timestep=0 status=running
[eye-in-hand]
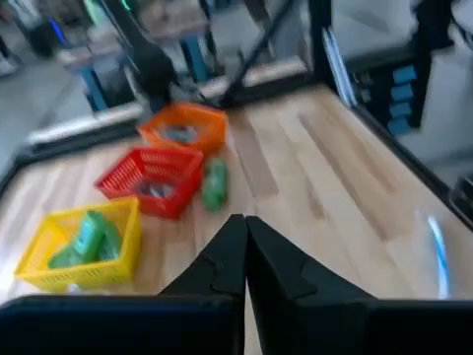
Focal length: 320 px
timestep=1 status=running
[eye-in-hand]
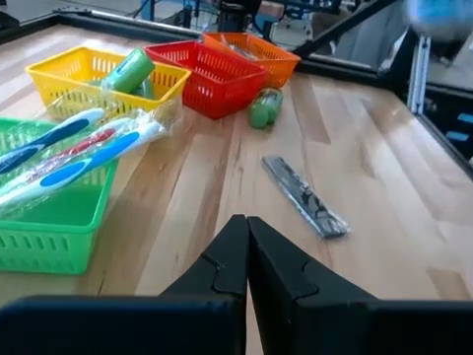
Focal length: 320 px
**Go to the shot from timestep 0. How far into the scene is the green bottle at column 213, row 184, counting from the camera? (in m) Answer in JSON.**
{"answer_m": 0.492}

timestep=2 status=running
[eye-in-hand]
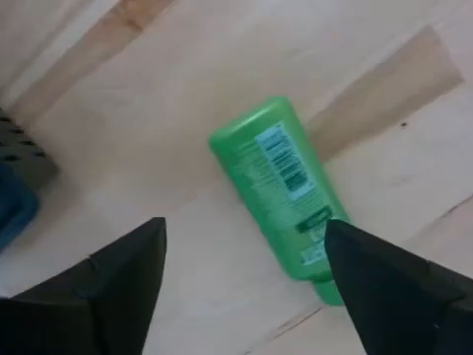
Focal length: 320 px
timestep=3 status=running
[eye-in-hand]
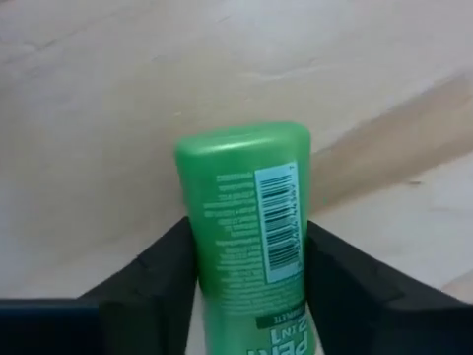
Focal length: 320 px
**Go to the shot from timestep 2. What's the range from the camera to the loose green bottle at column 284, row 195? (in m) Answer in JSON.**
{"answer_m": 0.130}

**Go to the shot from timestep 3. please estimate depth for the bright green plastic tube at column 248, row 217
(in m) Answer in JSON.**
{"answer_m": 0.079}

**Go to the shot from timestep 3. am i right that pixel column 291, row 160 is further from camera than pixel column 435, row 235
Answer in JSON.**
{"answer": false}

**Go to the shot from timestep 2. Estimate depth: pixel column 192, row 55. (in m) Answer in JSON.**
{"answer_m": 0.138}

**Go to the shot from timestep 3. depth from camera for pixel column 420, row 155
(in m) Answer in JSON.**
{"answer_m": 0.103}

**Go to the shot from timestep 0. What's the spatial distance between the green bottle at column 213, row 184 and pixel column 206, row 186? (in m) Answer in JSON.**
{"answer_m": 0.013}

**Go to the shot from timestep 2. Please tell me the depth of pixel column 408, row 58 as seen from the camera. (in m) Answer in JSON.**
{"answer_m": 0.146}

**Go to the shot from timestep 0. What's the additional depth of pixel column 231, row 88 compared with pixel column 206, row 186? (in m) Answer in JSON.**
{"answer_m": 0.217}

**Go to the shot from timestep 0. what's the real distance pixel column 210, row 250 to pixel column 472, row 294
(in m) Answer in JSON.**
{"answer_m": 0.352}

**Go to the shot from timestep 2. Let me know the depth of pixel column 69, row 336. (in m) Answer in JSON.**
{"answer_m": 0.047}

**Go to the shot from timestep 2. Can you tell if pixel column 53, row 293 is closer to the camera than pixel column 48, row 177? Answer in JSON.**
{"answer": true}

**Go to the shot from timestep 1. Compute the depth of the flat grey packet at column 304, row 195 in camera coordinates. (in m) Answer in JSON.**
{"answer_m": 0.329}

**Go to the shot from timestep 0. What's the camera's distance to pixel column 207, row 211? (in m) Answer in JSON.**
{"answer_m": 0.488}

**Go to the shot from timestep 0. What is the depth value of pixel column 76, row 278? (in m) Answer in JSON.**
{"answer_m": 0.382}

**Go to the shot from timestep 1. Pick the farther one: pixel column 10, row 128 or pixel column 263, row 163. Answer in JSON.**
{"answer": "pixel column 263, row 163"}

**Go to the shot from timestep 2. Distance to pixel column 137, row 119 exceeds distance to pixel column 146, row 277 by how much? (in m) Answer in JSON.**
{"answer_m": 0.060}

